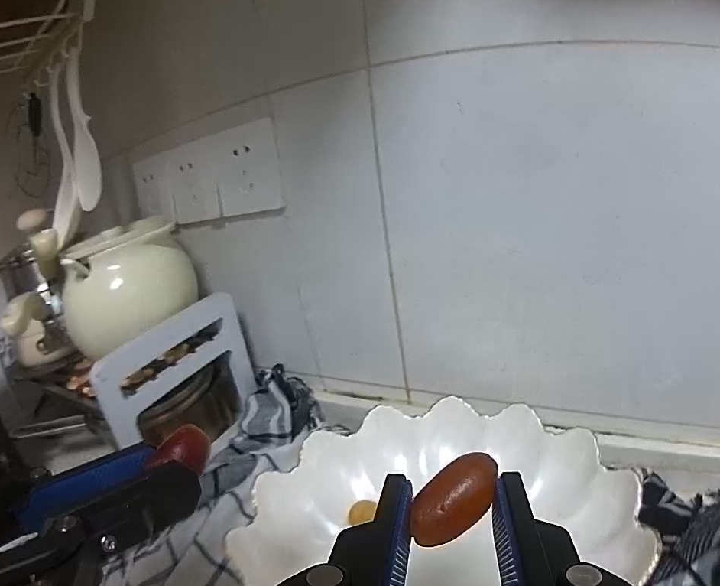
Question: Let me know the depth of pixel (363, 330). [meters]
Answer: around 0.449 meters

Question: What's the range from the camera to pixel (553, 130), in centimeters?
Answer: around 29.8 centimeters

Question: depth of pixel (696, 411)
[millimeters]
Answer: around 298 millimeters

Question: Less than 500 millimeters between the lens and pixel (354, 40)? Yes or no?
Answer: yes

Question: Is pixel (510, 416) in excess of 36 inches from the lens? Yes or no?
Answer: no

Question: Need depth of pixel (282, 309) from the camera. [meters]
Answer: around 0.496 meters

